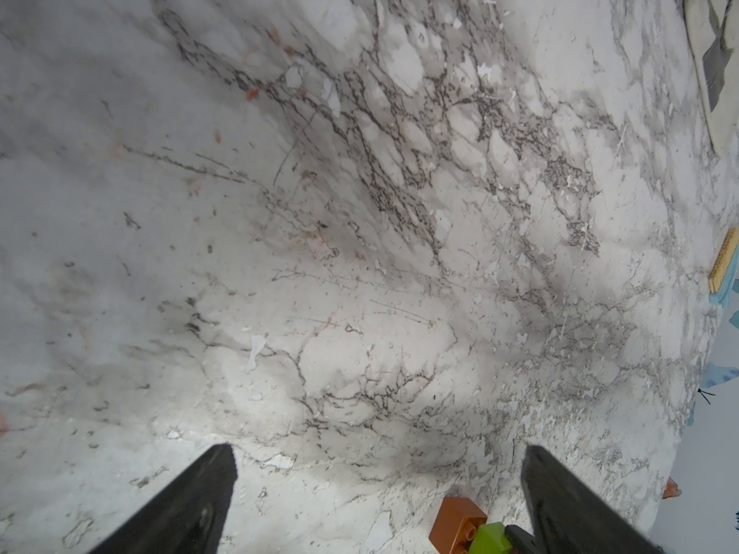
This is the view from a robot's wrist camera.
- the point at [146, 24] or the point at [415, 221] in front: point at [146, 24]
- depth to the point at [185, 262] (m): 0.121
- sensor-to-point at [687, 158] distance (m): 0.368
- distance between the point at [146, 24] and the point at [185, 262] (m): 0.076
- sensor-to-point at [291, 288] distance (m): 0.144
